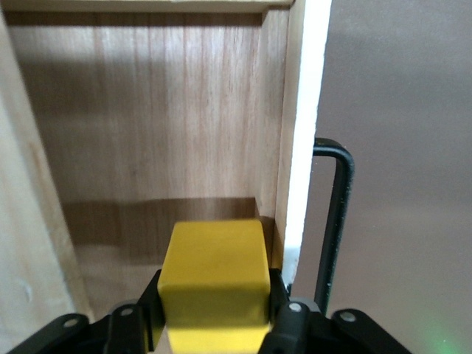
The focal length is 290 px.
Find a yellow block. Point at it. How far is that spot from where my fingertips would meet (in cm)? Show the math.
Where the fingertips would meet: pixel (219, 282), depth ≈ 16.4 cm
Yellow block: pixel (214, 287), depth ≈ 13.4 cm
Forward = object depth − fingertip depth = 13.4 − 16.4 = -3.0 cm
Right of the fingertips ≈ 0.0 cm
Down from the fingertips ≈ -0.9 cm
Total distance = √(forward² + right² + down²) = √((-3.0)² + 0.0² + (-0.9)²) = 3.1 cm
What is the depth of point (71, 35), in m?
0.17
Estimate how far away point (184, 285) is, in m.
0.14
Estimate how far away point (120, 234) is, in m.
0.21
